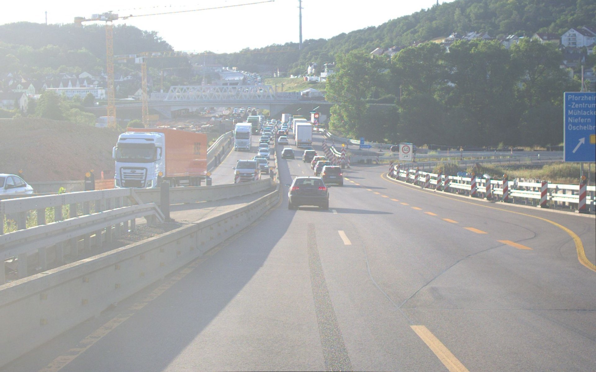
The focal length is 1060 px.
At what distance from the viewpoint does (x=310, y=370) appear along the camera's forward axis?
8.63m

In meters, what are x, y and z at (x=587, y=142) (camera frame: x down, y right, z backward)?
(-1.68, 12.46, -45.52)

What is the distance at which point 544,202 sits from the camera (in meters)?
52.3

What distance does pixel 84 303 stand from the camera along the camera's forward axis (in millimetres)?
10563

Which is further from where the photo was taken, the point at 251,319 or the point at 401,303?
the point at 401,303

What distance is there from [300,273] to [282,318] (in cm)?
543

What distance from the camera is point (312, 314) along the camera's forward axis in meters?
12.0

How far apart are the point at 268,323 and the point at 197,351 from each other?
5.90 ft

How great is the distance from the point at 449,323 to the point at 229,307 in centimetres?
272

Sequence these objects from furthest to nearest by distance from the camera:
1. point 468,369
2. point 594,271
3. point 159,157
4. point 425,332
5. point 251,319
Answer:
1. point 159,157
2. point 594,271
3. point 251,319
4. point 425,332
5. point 468,369

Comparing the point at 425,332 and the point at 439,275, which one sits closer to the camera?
the point at 425,332

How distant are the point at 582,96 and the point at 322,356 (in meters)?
38.5

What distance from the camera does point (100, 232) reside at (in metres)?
19.4

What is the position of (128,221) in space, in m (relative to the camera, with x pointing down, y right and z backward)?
(0.82, -3.54, -22.56)

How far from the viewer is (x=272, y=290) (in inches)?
567

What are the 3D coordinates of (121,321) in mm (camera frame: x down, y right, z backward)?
(1471, -1863, -11346)

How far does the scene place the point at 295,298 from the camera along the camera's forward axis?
1355 centimetres

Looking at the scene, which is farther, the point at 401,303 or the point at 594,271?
the point at 594,271

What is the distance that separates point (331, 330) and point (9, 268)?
5628mm

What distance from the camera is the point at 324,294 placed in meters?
14.1

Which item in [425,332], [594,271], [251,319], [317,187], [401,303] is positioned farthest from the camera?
[317,187]

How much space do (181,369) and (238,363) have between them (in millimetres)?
489

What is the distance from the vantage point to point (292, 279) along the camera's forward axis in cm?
1594
